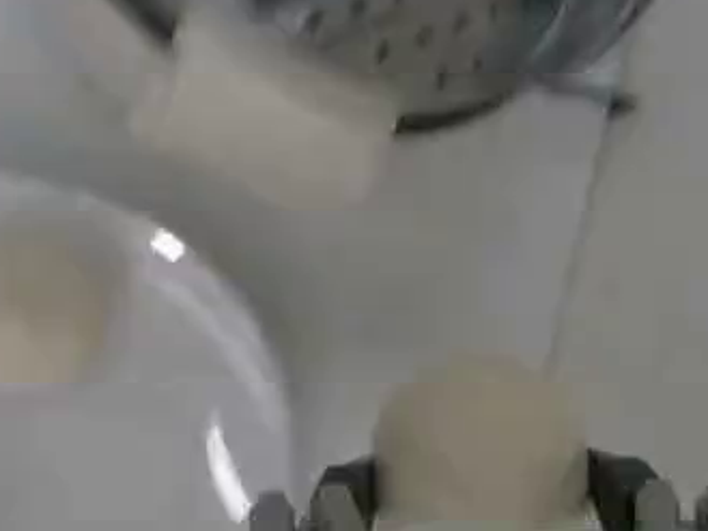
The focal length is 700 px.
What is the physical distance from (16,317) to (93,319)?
0.037 metres

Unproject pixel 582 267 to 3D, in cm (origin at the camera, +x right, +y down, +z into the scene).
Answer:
(18.3, 0.2, 54.6)

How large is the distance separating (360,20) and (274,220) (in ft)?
0.531

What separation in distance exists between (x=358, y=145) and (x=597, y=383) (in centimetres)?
35.9

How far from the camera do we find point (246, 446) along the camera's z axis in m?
0.432

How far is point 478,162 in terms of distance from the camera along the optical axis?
523 millimetres

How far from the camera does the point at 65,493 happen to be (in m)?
0.402

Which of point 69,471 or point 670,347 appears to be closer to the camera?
point 69,471

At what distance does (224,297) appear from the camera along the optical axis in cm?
42.0

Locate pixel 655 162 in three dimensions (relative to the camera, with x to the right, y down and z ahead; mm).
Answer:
(262, -90, 586)

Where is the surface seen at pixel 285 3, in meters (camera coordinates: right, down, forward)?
(-0.029, -0.114, 0.319)

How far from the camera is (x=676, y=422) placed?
56.6 cm

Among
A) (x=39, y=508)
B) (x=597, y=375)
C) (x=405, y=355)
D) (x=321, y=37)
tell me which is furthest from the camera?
(x=597, y=375)

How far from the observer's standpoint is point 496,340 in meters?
0.518

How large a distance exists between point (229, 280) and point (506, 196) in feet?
0.717

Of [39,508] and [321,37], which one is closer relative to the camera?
[321,37]

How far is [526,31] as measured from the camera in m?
0.340

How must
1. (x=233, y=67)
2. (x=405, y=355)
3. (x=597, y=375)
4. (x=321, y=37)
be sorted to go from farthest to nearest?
(x=597, y=375) → (x=405, y=355) → (x=321, y=37) → (x=233, y=67)

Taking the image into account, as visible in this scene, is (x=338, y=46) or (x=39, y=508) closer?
(x=338, y=46)

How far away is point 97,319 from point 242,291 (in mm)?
83

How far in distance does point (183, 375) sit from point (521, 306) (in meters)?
0.253

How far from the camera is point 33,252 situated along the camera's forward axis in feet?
1.296

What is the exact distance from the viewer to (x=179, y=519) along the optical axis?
422 millimetres
